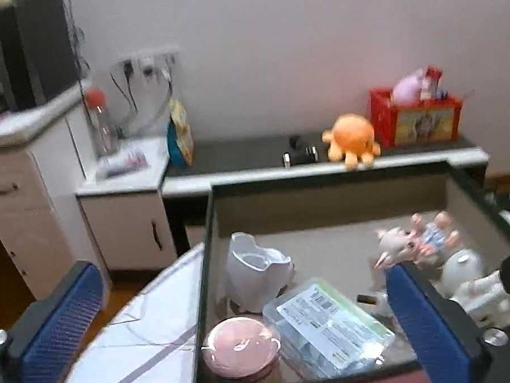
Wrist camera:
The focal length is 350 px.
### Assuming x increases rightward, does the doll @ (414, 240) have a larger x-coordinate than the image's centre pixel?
yes

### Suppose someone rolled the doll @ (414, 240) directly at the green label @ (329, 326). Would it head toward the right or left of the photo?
left

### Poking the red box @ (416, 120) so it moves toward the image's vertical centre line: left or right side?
right

